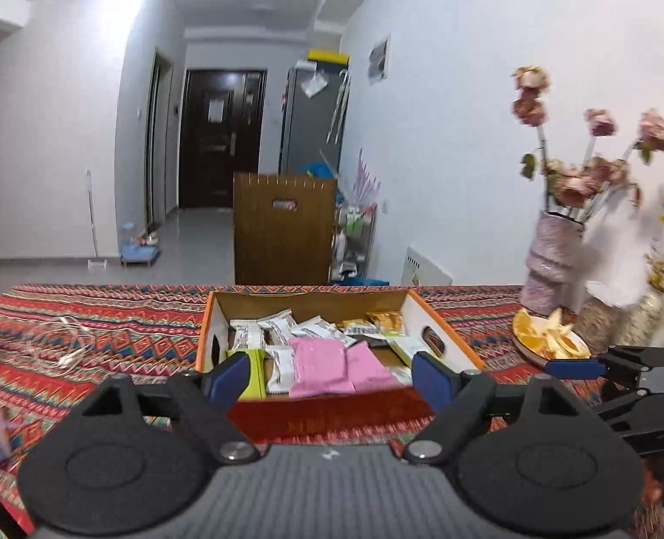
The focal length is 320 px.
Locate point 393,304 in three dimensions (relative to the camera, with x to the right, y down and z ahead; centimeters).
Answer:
(10.4, 5.9, 53.5)

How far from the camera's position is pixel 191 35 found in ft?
10.414

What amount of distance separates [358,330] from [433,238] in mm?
1055

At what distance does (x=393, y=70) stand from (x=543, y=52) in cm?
124.3

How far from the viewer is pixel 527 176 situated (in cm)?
58.5

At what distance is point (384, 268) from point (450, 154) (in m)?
0.851

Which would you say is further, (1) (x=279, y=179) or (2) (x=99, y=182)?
(2) (x=99, y=182)

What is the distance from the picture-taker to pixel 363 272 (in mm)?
2215

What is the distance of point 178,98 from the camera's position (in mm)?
3606

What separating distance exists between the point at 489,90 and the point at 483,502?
4.193ft

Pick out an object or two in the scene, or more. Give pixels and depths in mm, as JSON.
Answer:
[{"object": "open orange cardboard box", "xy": [443, 331], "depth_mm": 434}, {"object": "patterned worktop", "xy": [98, 331], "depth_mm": 413}]

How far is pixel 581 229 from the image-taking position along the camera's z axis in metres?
0.555

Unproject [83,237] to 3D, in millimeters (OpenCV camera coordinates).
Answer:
(-2131, -293, 2147)

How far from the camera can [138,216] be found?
109.16 inches

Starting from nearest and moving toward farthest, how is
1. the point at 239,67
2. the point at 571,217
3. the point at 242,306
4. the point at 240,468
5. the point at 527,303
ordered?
1. the point at 240,468
2. the point at 242,306
3. the point at 571,217
4. the point at 527,303
5. the point at 239,67

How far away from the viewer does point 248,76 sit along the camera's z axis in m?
3.843

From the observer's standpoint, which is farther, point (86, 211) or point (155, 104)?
point (155, 104)

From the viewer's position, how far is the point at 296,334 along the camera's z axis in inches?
17.30
